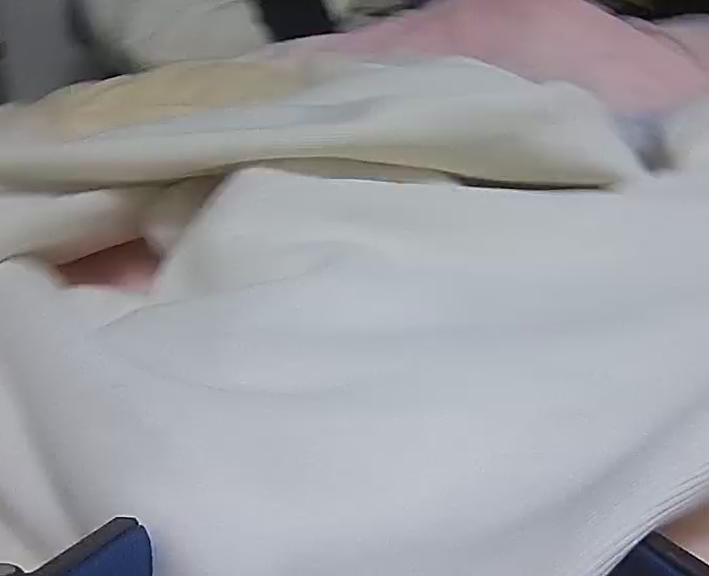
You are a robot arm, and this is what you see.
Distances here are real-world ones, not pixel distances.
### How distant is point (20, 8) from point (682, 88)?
138.5 cm

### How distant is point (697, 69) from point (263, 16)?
71.6 cm

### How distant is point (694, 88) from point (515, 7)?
20.6 cm

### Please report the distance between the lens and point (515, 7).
74.3 cm

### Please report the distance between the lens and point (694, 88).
65.1 cm

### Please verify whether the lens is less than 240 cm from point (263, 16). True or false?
true

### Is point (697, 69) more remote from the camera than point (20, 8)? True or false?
false

